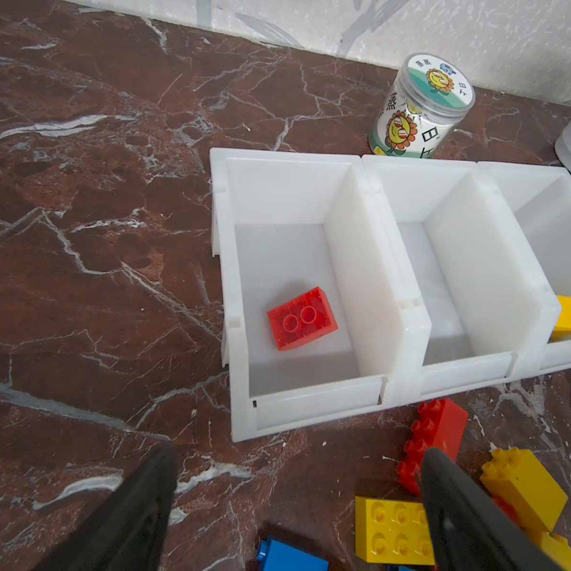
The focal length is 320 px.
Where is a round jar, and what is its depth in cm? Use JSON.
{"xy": [430, 100], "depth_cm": 31.7}
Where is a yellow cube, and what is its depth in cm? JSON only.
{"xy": [570, 324], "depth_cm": 30.8}
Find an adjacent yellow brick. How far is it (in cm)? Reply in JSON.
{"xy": [554, 544], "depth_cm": 23.6}
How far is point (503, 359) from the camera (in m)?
0.259
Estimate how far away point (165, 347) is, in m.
0.242
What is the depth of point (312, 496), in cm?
22.5
